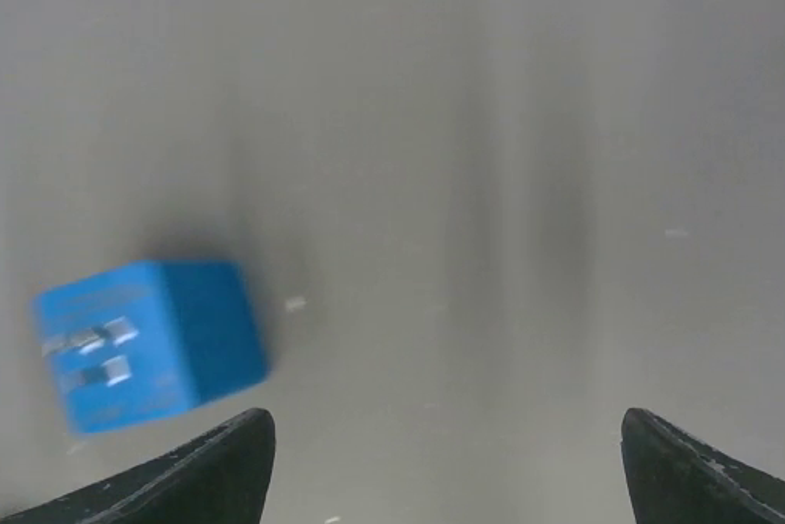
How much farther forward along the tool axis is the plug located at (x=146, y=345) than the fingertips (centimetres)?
6.6

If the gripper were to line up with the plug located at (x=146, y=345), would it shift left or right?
left

